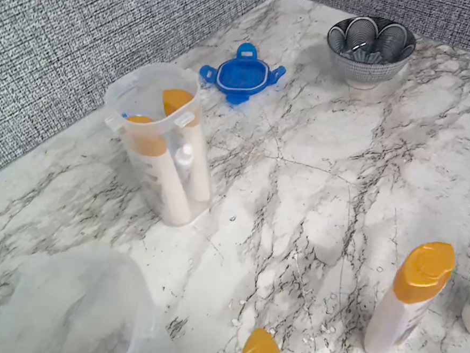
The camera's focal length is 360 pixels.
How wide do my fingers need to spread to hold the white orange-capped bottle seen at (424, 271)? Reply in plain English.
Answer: In reality, the white orange-capped bottle seen at (424, 271) is 25 mm wide.
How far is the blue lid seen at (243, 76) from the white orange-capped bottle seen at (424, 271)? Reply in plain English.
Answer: The distance from the blue lid seen at (243, 76) to the white orange-capped bottle seen at (424, 271) is 382 mm.
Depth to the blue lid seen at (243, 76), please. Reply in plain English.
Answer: The blue lid seen at (243, 76) is at a depth of 521 mm.
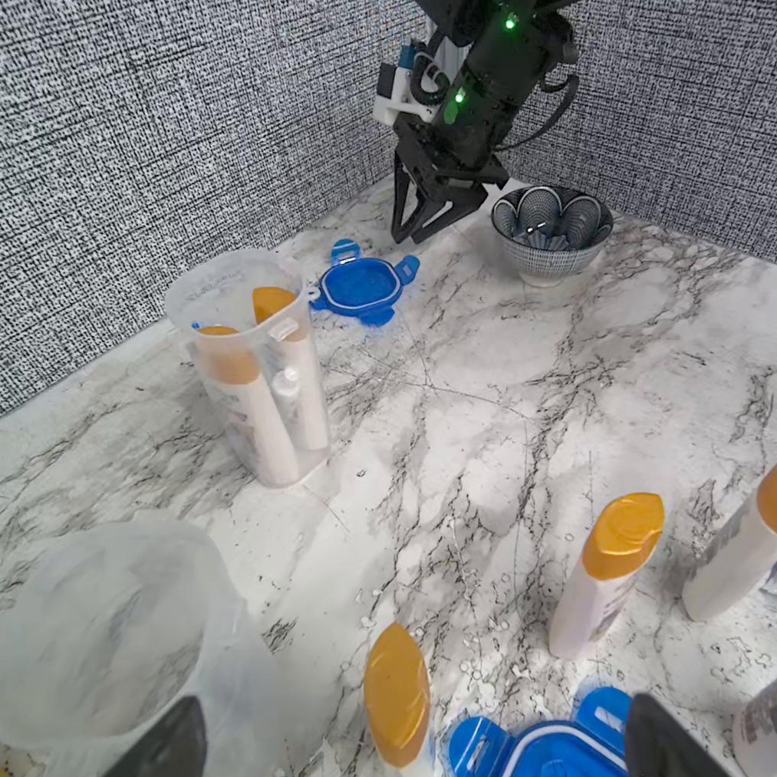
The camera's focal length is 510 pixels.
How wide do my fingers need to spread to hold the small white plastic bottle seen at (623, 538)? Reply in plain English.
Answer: In reality, the small white plastic bottle seen at (623, 538) is 24 mm wide.
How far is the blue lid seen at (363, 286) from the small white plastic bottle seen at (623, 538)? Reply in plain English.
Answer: The distance from the blue lid seen at (363, 286) to the small white plastic bottle seen at (623, 538) is 366 mm.
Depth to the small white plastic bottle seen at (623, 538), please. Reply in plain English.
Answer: The small white plastic bottle seen at (623, 538) is at a depth of 211 mm.
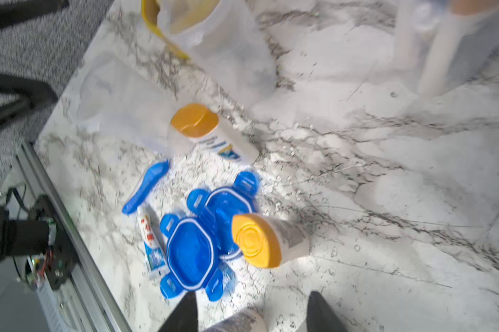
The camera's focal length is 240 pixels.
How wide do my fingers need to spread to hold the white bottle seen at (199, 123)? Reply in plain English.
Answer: In reality, the white bottle seen at (199, 123) is 33 mm wide.
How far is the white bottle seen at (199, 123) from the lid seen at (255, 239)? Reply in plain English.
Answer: The distance from the white bottle seen at (199, 123) to the lid seen at (255, 239) is 107 mm.
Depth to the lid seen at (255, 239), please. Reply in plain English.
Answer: The lid seen at (255, 239) is at a depth of 160 mm.
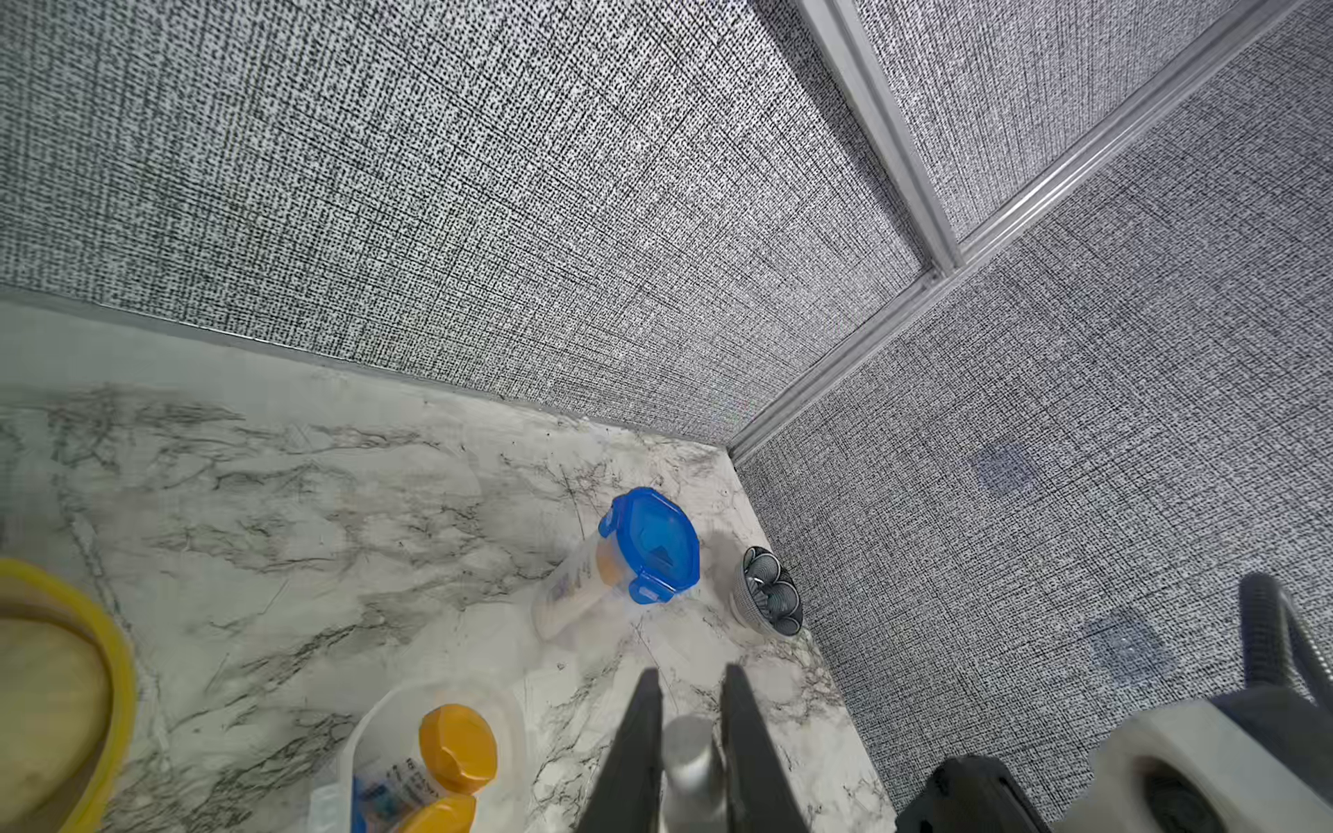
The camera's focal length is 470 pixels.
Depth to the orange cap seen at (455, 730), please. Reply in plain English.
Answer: The orange cap seen at (455, 730) is at a depth of 218 mm.
